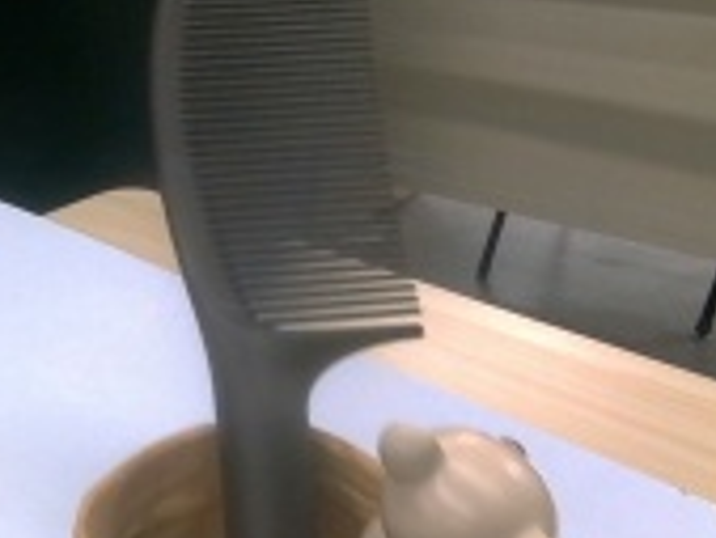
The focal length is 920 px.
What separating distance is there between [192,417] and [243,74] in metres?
0.158

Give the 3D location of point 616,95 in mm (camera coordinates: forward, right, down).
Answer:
(1440, 364, -247)

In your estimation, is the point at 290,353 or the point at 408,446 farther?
the point at 290,353

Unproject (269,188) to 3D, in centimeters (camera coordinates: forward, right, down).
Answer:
(19.3, -1.9, -1.6)

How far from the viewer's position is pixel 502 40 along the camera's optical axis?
151.7 centimetres

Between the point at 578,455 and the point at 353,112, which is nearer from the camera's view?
the point at 353,112

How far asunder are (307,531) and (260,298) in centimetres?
4.7

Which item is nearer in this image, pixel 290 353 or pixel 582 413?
pixel 290 353

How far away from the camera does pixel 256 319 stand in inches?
7.11

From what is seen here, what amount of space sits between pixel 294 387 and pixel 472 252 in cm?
181.2

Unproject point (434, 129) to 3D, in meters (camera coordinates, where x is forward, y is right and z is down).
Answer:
(1.652, 0.122, -0.236)

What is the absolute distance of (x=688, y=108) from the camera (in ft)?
4.530

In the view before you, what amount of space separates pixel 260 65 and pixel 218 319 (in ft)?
0.192

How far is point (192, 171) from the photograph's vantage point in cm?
19.0

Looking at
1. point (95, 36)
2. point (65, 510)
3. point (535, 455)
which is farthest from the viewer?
point (95, 36)

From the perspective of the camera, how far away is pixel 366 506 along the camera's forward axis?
0.599 feet

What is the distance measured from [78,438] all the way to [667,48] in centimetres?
123.1

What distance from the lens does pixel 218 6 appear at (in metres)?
0.206

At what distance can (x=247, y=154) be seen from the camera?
19.5 centimetres

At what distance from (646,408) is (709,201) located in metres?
1.115

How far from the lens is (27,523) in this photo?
0.270 m

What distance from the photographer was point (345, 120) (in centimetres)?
20.3

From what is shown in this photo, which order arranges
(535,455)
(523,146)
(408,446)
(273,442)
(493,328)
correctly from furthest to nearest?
(523,146)
(493,328)
(535,455)
(273,442)
(408,446)
